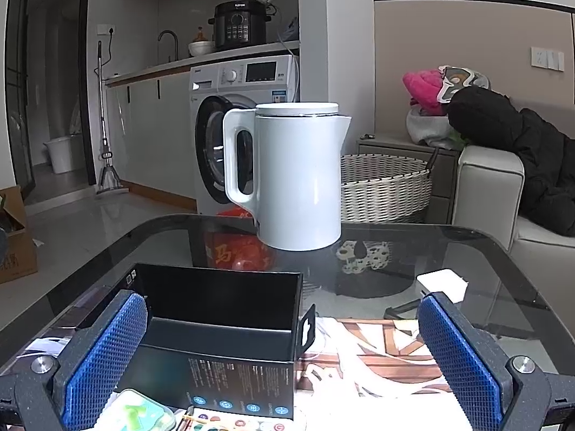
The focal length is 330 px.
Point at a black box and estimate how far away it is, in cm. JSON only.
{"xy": [223, 343], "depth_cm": 30.8}
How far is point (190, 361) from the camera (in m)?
0.20
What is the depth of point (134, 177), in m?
2.31
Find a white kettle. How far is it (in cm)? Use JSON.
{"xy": [292, 201], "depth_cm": 50.1}
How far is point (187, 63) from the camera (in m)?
1.64
